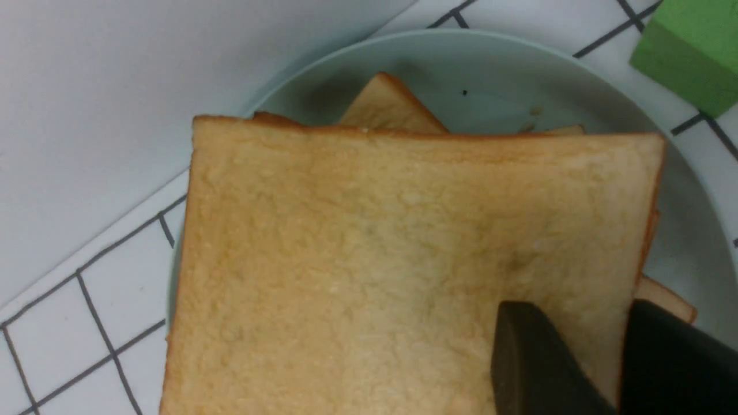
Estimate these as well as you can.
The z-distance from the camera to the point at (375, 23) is 8 in.
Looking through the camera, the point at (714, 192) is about 7 in away.
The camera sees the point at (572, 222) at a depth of 5 in.
